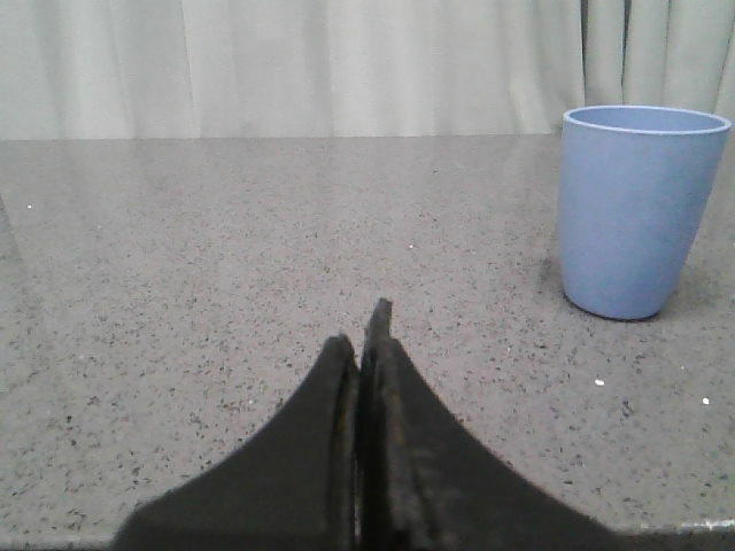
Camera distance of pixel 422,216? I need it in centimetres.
The depth is 47.8 centimetres.
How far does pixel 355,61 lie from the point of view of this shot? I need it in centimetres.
Around 74.5 centimetres.
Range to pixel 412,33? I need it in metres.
Close to 0.729 metres.
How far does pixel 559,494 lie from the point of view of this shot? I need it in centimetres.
It's about 20.3 centimetres away.
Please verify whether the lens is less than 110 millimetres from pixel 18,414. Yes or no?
no
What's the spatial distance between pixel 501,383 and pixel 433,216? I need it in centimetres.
That's roughly 23.3 centimetres.
